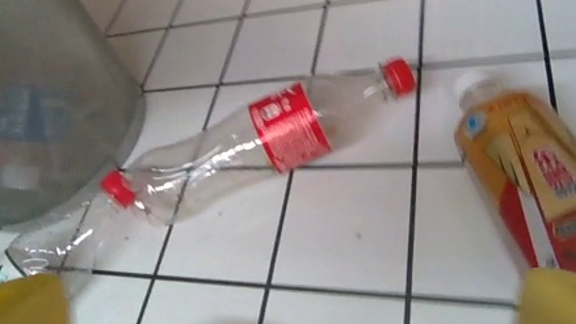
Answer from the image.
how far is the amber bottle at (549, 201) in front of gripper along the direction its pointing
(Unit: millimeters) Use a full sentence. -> In the gripper's forward direction, the gap from the tips to the amber bottle at (549, 201) measures 156 millimeters.
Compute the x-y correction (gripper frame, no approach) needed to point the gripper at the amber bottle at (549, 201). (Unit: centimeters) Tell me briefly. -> Shift 14.1 centimeters to the right and 9.5 centimeters down.
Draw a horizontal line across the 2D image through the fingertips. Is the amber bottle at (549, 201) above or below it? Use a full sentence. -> The amber bottle at (549, 201) appears above the fingertips in the 2D image.
